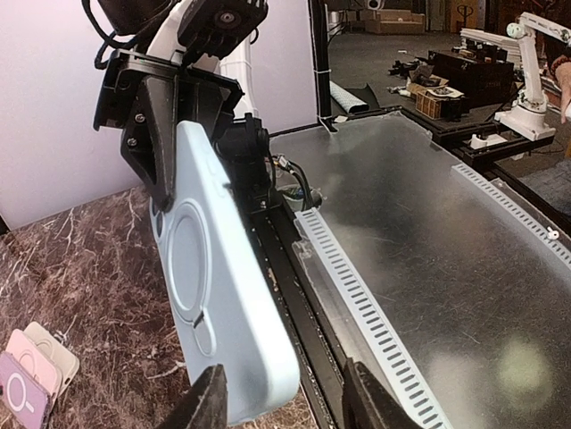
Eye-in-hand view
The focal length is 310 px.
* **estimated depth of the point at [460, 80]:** 105 in
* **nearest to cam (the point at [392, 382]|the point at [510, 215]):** the point at [392, 382]
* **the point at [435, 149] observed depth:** 26 in
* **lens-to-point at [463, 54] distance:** 110 in
